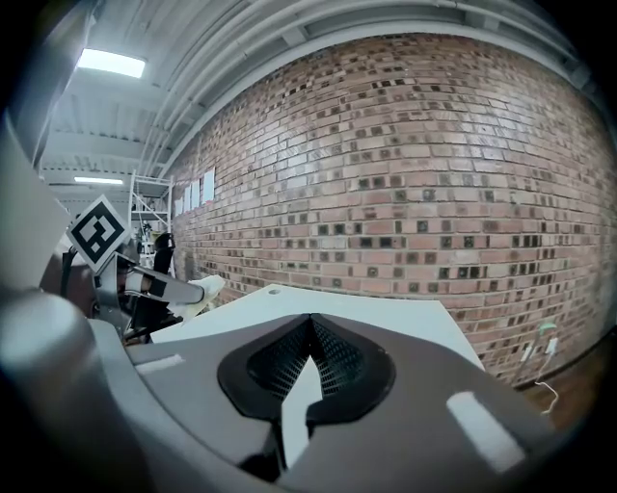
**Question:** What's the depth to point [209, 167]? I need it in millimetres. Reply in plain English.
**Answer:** In camera coordinates, point [209, 167] has a depth of 1095 millimetres.

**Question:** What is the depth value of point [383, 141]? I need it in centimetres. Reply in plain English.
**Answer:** Looking through the camera, point [383, 141] is about 50.0 centimetres away.

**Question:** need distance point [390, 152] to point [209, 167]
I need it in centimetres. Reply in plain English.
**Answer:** The distance of point [390, 152] from point [209, 167] is about 143.9 centimetres.

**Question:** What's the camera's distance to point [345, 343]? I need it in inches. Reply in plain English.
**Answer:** In this image, the depth of point [345, 343] is roughly 2.6 inches.

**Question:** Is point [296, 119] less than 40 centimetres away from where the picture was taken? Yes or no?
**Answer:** No.

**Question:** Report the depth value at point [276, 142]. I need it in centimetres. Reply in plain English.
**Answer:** The range from the camera to point [276, 142] is 74.0 centimetres.

